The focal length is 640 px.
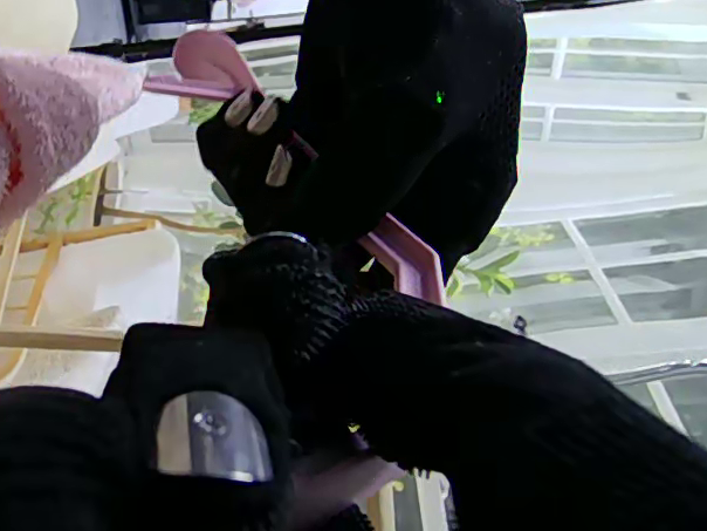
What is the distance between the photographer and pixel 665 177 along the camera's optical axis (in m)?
0.785

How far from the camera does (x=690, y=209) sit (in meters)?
0.745

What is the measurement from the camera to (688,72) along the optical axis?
887 mm

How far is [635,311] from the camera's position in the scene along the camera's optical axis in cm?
65.5

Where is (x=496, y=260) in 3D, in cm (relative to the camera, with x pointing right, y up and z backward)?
(13.5, 0.4, -70.4)

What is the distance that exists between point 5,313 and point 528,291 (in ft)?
1.712

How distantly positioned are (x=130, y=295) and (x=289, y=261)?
1.891ft

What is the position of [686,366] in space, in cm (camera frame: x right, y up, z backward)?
(26.2, -8.4, -61.5)

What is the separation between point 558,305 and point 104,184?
48.6cm

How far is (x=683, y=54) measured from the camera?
0.899 metres

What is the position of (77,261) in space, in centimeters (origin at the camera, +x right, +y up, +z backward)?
(-29.3, 0.5, -64.3)

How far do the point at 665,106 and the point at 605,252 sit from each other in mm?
261

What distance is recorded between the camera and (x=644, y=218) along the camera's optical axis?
0.733 meters

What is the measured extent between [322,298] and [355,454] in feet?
0.073

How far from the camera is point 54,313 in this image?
0.607m

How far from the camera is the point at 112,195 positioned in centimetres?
69.7

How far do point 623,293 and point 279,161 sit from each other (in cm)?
51.8

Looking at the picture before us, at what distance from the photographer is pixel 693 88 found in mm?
876
